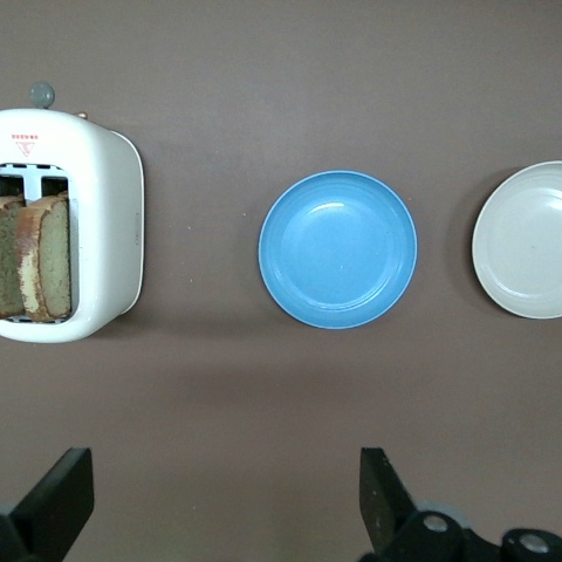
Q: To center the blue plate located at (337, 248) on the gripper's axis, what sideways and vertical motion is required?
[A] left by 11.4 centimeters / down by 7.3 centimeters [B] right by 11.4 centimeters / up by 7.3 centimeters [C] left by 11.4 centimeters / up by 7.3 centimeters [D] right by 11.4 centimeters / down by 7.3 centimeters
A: [B] right by 11.4 centimeters / up by 7.3 centimeters
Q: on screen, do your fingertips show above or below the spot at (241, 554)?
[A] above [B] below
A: [A] above
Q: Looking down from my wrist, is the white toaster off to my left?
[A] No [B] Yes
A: [B] Yes
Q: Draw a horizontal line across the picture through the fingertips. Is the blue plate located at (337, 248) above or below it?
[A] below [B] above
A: [B] above
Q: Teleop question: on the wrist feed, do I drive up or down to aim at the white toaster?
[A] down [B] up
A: [B] up
